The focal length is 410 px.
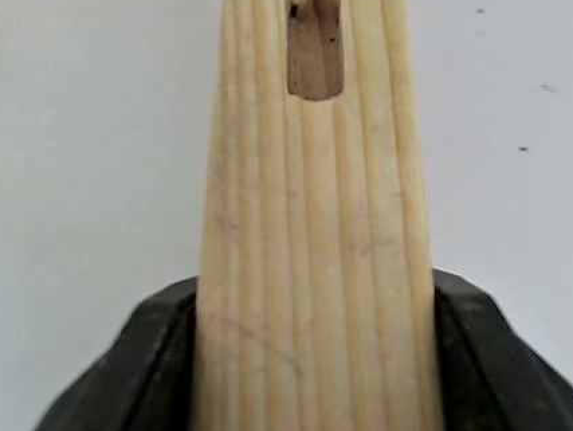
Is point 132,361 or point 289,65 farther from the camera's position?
point 289,65

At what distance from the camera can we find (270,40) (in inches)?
3.65

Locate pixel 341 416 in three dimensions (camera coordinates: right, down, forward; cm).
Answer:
(0.9, 3.4, 6.7)

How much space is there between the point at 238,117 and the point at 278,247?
0.097 ft

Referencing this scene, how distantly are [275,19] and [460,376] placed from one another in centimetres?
8.3

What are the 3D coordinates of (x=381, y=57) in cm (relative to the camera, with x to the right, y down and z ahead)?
(2.1, -3.4, 8.9)

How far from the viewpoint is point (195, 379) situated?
0.074m

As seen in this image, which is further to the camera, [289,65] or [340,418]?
[289,65]

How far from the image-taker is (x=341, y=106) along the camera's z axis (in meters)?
0.085

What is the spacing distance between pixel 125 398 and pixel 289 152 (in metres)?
0.050

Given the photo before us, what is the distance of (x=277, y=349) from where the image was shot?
2.78 inches

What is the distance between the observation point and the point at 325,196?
79 mm

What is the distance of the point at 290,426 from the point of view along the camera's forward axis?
0.066 metres

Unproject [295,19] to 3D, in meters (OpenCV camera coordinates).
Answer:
(0.002, -0.046, 0.098)

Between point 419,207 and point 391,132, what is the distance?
0.017 meters

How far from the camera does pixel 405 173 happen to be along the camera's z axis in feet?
0.262

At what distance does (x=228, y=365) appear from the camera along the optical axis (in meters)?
0.071

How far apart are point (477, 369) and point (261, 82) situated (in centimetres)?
6.9

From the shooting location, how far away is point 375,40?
0.090 meters

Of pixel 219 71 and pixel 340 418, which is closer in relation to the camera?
pixel 340 418

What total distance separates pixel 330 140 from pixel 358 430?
54mm
